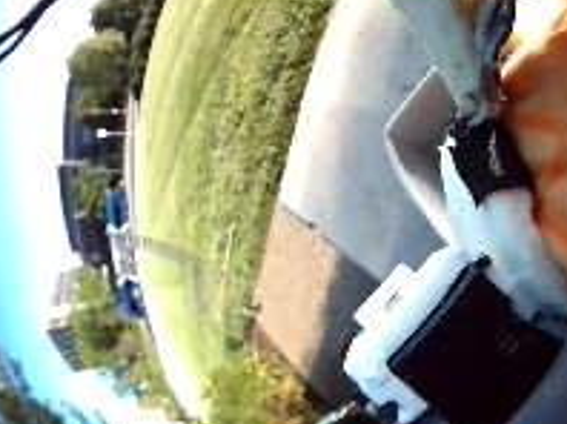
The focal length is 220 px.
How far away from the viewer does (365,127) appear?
0.375 m

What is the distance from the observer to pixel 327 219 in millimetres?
479

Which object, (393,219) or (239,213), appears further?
(239,213)

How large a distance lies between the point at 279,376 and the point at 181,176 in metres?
2.894

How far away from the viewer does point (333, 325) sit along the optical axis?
122.5cm

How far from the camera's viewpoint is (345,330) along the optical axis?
1.160 meters

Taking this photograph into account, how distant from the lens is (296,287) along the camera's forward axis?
144.2 centimetres

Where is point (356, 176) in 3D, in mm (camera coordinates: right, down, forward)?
(141, -70, 407)

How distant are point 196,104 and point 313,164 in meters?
2.681

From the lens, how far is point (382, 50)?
318 mm

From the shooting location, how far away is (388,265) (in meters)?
0.381

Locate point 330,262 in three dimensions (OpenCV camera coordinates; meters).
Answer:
(0.259, 0.282, 1.181)

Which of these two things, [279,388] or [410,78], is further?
[279,388]

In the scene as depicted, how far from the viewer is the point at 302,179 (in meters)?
0.522

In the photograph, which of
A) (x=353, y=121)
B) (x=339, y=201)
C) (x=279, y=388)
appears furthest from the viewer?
(x=279, y=388)

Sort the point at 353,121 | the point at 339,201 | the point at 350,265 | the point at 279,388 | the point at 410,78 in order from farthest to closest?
the point at 279,388 > the point at 350,265 > the point at 339,201 > the point at 353,121 > the point at 410,78

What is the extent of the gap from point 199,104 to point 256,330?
2635mm

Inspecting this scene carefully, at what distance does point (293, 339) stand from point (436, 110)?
1760 millimetres

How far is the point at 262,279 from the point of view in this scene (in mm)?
1765

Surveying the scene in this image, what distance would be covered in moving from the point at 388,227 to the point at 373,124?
19.4 cm

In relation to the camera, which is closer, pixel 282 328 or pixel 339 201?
pixel 339 201

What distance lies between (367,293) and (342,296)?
6.83 inches

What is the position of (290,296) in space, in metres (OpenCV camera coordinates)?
(0.042, 0.603, 1.499)
